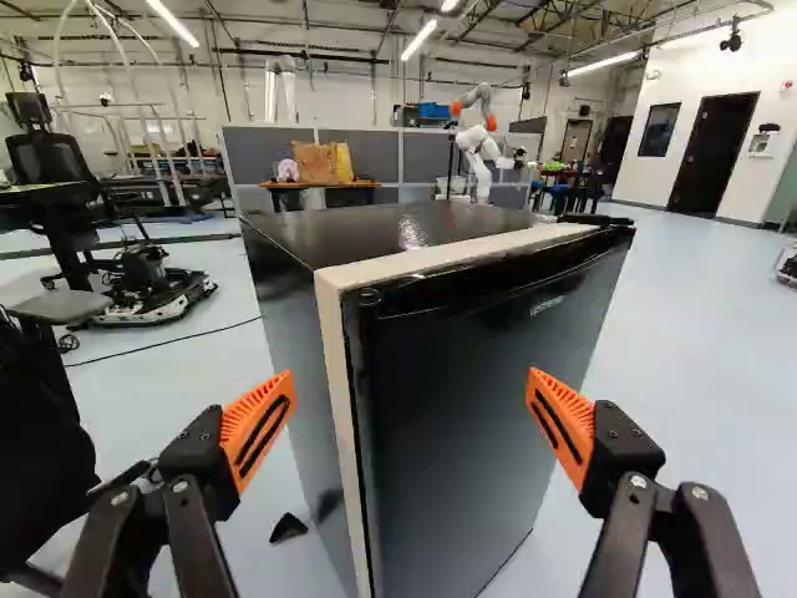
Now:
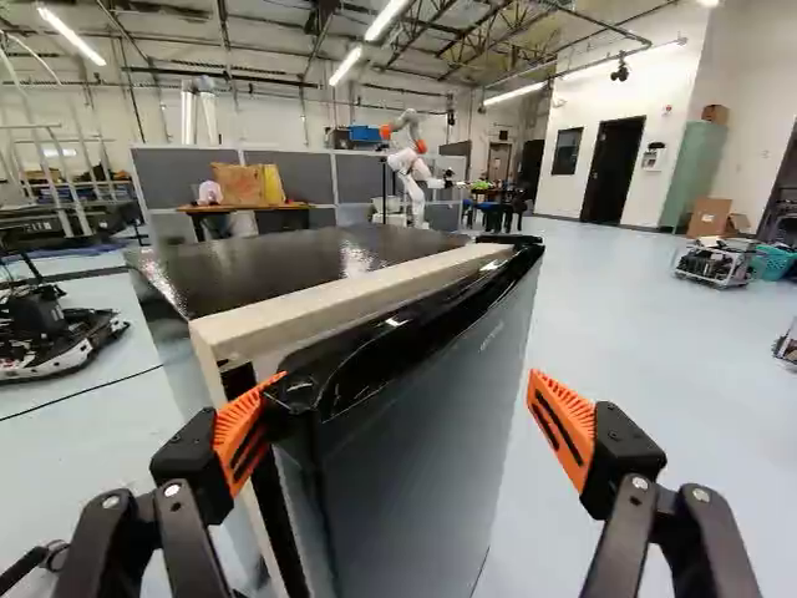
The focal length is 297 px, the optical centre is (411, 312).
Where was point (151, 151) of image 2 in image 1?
[238, 129]
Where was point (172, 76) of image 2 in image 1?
[255, 56]
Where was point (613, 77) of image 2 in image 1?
[722, 47]
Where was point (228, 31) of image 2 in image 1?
[308, 10]
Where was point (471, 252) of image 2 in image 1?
[548, 231]
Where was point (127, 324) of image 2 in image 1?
[216, 285]
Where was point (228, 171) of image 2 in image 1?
[304, 149]
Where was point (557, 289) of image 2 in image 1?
[630, 284]
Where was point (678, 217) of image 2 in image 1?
[788, 212]
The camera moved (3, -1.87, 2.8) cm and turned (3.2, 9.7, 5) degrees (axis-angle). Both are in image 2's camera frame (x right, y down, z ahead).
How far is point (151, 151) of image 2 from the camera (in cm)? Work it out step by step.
Match in image 1: (238, 129)
Lens distortion: small
Corrected for the turn = (238, 129) rotated by (-3.2, -9.7, -5) degrees = (153, 149)
Shift in x = 153 − 151 = 2 px, too small to triangulate
Depth ≈ 226.6 cm
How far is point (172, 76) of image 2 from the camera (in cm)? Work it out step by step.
Match in image 1: (255, 56)
Lens distortion: too large to triangulate
Depth ≈ 449.9 cm
